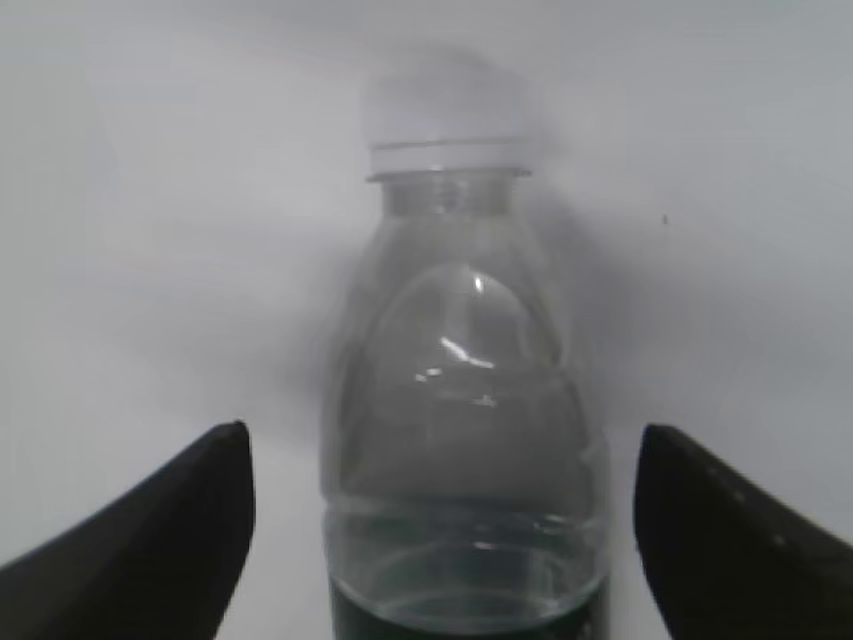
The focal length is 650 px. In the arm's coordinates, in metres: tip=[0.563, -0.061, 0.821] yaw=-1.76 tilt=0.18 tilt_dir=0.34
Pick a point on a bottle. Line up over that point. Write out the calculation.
Bottle: pixel (461, 442)
Going straight down, the gripper lands at: (450, 402)
Gap right in the picture ≈ 0.003 m
Gap up in the picture ≈ -0.009 m
Picture right, in the arm's axes = (cos(yaw), sin(yaw)) = (cos(-1.76), sin(-1.76)) = (-0.188, -0.982)
Picture up, in the arm's axes = (-sin(yaw), cos(yaw)) = (0.982, -0.188)
Move = gap right · picture right + gap up · picture up = 0.003 · (-0.188, -0.982) + (-0.009) · (0.982, -0.188) = (-0.009, -0.001) m
New position = tip + move = (0.563, -0.061) + (-0.009, -0.001) = (0.554, -0.062) m
Length of the move = √((-0.009)² + (-0.001)²) = 0.009 m
Lined up before the move (within 0.02 m)? 0.009 < 0.02, so yes
